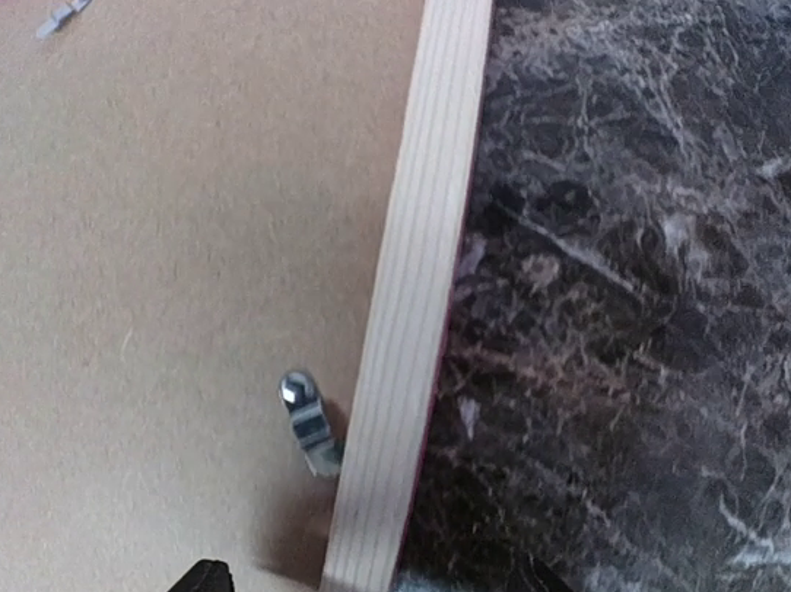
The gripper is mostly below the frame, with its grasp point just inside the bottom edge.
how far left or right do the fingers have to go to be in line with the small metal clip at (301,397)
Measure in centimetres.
1.5 centimetres left.
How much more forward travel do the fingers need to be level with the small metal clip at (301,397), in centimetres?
3.1 centimetres.
